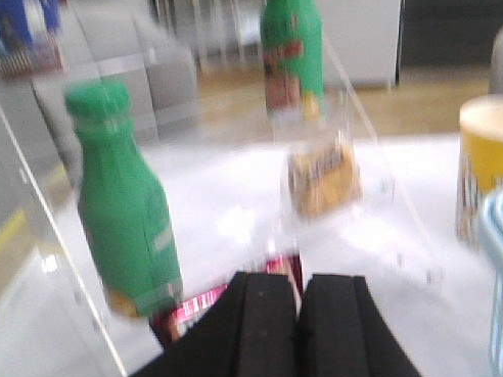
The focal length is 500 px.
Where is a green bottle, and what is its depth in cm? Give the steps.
Pixel: (123, 205)
Endpoints: (97, 80), (144, 316)
Apparent size = sqrt((144 - 97)^2 + (316 - 80)^2) = 241 px
Real size: about 19.0 cm
Depth = focal length * real size / apparent size = 500 * 19.0 / 241 = 39.4 cm
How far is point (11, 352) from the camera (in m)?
0.54
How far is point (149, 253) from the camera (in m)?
0.40
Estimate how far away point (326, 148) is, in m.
0.53
